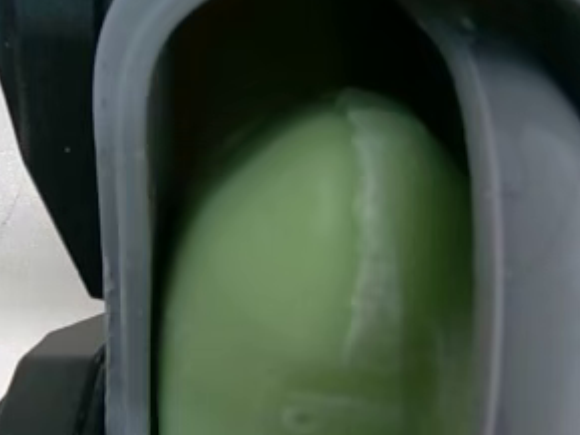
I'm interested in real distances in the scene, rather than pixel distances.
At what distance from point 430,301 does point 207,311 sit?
0.053 feet

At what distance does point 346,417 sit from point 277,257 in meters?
0.012

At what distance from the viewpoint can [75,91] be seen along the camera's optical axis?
6.2 centimetres

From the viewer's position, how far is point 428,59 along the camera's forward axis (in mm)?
66

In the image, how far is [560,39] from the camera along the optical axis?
0.066 metres

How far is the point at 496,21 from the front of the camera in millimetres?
64

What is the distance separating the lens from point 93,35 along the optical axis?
6.2 cm

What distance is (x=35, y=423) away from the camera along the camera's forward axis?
0.210 ft

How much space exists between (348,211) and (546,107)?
0.71 inches

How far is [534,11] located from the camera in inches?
2.58

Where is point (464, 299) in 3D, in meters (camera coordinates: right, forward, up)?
(0.012, 0.056, -0.006)

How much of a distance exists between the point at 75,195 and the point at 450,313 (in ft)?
0.099

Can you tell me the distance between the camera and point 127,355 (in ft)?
0.202

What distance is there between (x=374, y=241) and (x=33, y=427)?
0.109ft

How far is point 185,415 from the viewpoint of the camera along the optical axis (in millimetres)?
60

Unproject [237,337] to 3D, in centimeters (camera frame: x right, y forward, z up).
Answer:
(-0.4, 5.6, -0.9)

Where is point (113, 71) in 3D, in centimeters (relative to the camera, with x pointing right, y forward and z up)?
(-1.4, 6.1, 1.1)
